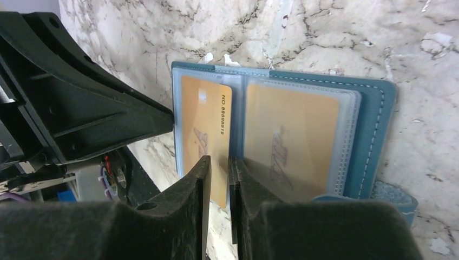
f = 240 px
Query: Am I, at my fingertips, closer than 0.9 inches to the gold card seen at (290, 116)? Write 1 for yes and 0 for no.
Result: 0
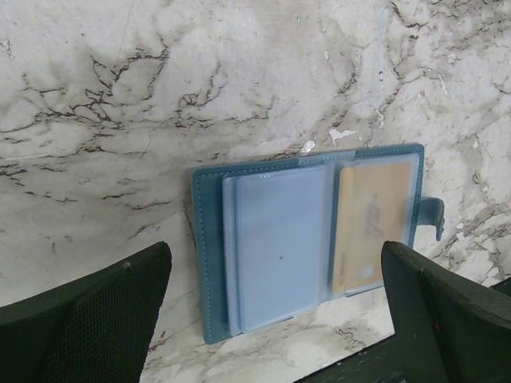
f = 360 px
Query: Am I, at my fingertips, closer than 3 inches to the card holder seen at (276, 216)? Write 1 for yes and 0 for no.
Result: 1
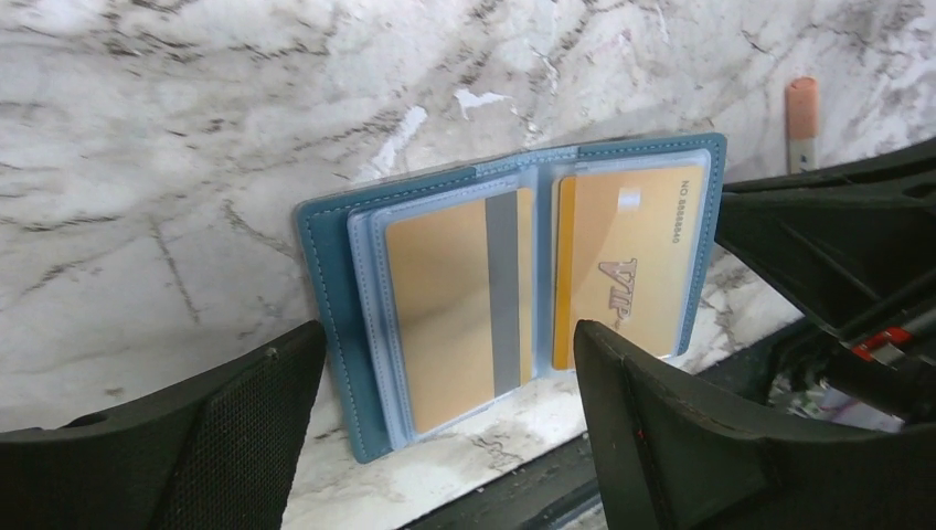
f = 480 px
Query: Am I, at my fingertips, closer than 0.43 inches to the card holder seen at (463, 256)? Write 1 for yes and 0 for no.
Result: 0
